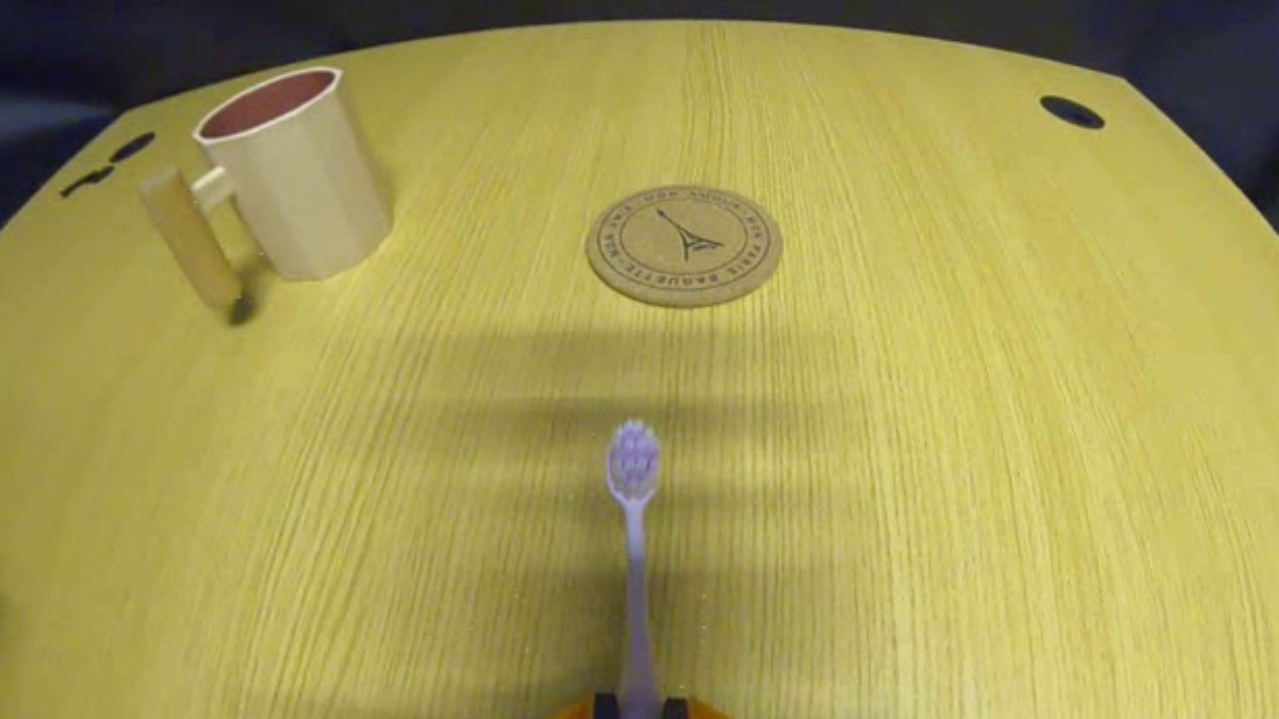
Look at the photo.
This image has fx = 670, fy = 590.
The z-distance from the camera to the tan cup is 23.9 centimetres.
The z-distance from the camera to the coaster is 29.4 centimetres.
The z-distance from the camera to the white toothbrush near (635, 448) is 18.4 centimetres.
The width of the coaster is 8.9 centimetres.
